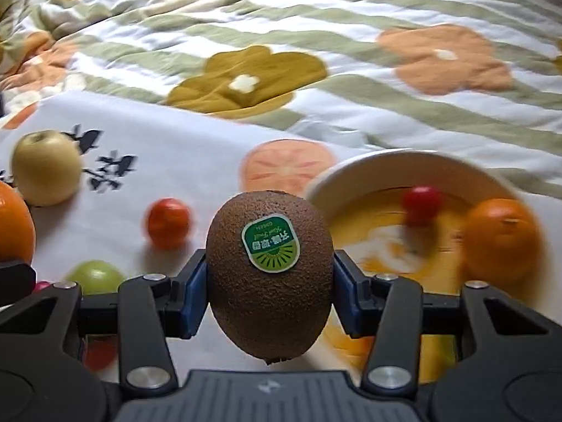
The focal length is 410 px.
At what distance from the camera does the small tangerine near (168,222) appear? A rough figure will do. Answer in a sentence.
From the lens, the small tangerine near (168,222) is about 30 centimetres away.
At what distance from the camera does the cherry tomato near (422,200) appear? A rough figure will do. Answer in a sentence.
From the lens, the cherry tomato near (422,200) is about 29 centimetres away.
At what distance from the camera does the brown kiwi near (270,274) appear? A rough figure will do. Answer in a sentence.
From the lens, the brown kiwi near (270,274) is about 12 centimetres away.
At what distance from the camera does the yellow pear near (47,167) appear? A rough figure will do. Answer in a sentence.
From the lens, the yellow pear near (47,167) is about 33 centimetres away.
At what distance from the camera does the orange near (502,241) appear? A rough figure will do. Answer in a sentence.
From the lens, the orange near (502,241) is about 23 centimetres away.
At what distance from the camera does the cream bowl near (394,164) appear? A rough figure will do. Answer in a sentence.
From the lens, the cream bowl near (394,164) is about 32 centimetres away.
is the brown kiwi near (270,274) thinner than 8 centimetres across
yes
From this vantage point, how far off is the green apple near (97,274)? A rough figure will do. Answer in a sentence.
The camera depth at the green apple near (97,274) is 25 centimetres.
